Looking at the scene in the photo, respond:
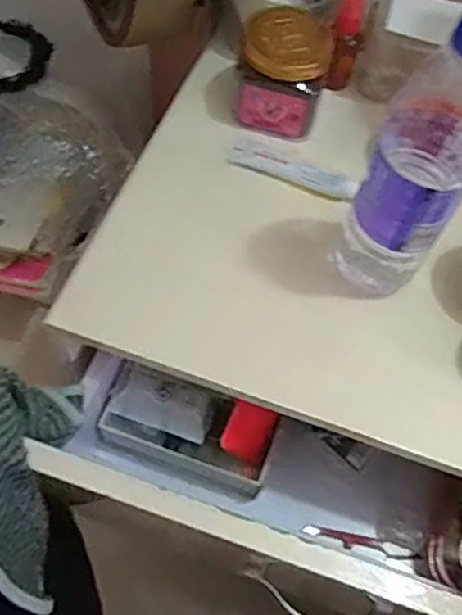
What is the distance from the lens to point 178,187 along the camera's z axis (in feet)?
1.572

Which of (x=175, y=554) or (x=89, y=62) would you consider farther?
(x=175, y=554)

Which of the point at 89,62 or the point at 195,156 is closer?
the point at 195,156

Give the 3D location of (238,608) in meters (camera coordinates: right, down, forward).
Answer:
(0.016, 0.486, 1.064)

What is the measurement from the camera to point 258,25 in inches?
18.03

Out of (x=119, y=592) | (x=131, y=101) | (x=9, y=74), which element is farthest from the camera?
(x=119, y=592)

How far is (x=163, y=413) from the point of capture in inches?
20.10

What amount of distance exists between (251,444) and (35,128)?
39.9 centimetres

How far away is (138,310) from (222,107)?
0.193m

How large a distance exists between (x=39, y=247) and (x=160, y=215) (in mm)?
339

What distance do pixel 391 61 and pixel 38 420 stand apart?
39.9 centimetres

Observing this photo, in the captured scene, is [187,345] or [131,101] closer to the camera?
[187,345]

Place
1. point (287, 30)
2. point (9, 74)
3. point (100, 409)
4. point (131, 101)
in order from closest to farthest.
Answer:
point (287, 30)
point (100, 409)
point (9, 74)
point (131, 101)

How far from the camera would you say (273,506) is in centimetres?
53.2

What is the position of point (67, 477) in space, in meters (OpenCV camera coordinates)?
(-0.098, 0.102, 0.399)

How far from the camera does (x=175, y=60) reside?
70.1cm

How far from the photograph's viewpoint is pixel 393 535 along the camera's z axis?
52.0cm

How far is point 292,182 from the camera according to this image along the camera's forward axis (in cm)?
49.2

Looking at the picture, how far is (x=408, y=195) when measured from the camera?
347 mm

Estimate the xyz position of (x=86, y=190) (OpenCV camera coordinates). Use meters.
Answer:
(-0.162, -0.133, 0.704)

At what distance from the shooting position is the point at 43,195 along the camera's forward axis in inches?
26.71

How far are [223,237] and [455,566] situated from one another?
318mm

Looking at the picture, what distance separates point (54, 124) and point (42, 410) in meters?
0.357
